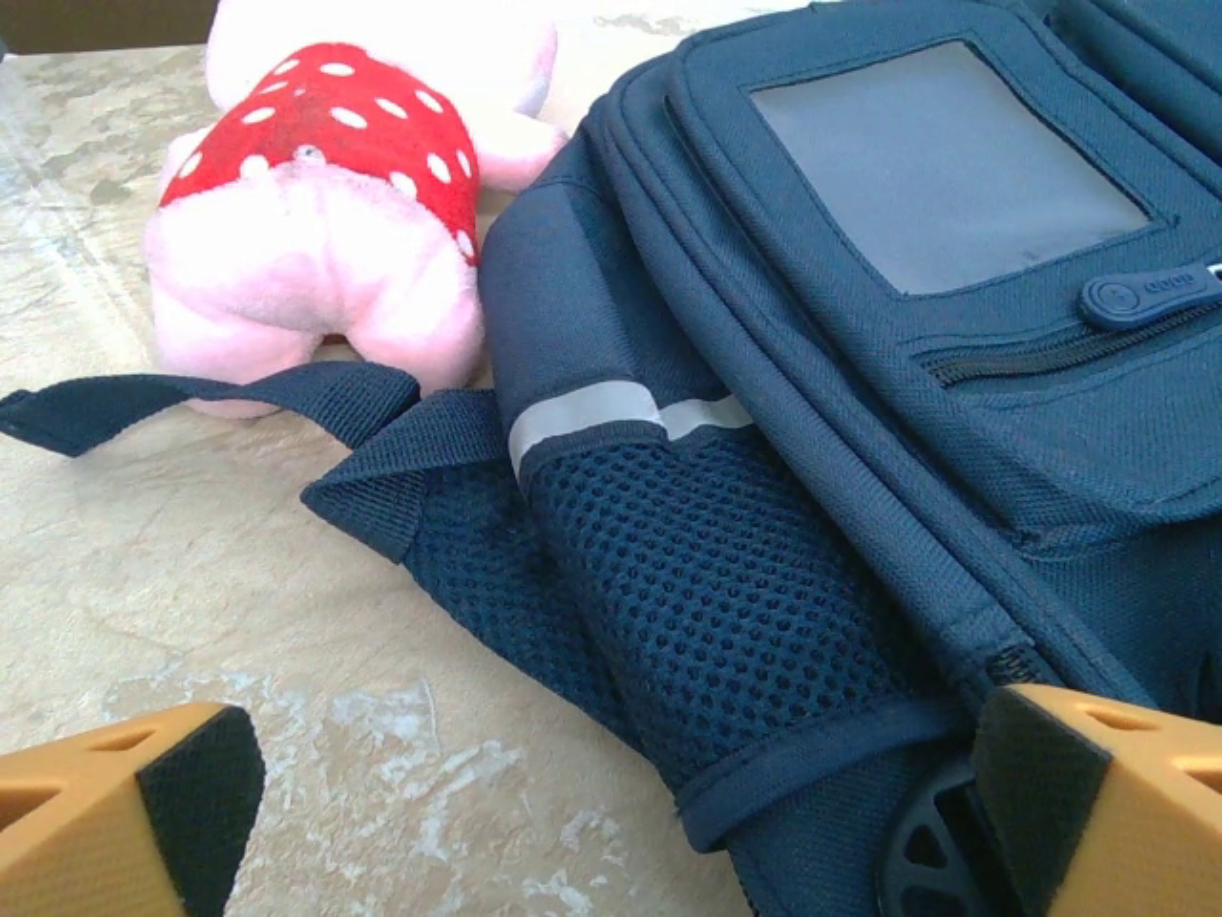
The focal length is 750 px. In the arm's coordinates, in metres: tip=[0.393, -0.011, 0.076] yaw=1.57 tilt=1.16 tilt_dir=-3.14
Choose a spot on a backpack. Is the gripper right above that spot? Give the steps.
Backpack: pixel (842, 449)
Spot straight below the gripper: (625, 854)
Offset right in the image: about 0.042 m
Offset up in the image: about 0.057 m
Image right, in the arm's axes = (cos(yaw), sin(yaw)) = (cos(1.57), sin(1.57)) = (0.001, 1.000)
Image up, in the arm's axes = (-sin(yaw), cos(yaw)) = (-1.000, 0.001)
Move = offset right * image right + offset up * image up = 0.042 * (0.001, 1.000) + 0.057 * (-1.000, 0.001) = (-0.057, 0.042) m
Target = tip + move = (0.393, -0.011) + (-0.057, 0.042) = (0.336, 0.031) m
Distance to move = sqrt((-0.057)^2 + 0.042^2) = 0.071 m
Lined up (within 0.02 m)? 0.071 >= 0.02, so no
